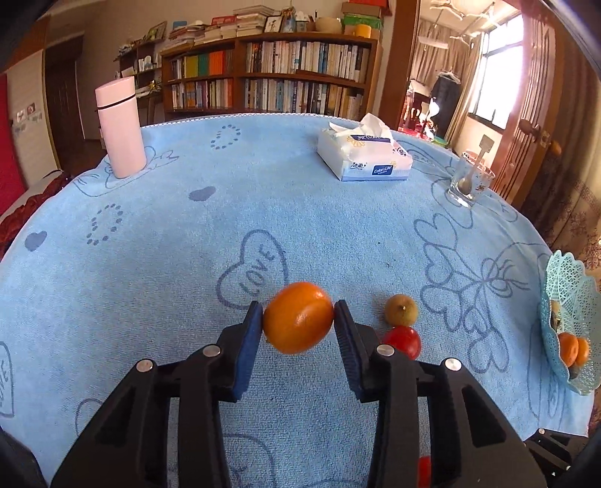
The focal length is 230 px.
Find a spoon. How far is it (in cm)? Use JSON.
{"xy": [470, 184], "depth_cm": 29.1}
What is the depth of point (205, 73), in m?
1.21
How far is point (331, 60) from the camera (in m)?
0.91
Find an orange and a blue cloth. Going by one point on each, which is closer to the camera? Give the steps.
Orange: at (299, 317), depth ≈ 11.0 cm
Blue cloth: at (188, 263), depth ≈ 18.2 cm
Comparison: 11.0 < 18.2
Answer: orange
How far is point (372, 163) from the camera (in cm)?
28.4
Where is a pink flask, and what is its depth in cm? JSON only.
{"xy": [120, 128], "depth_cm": 22.4}
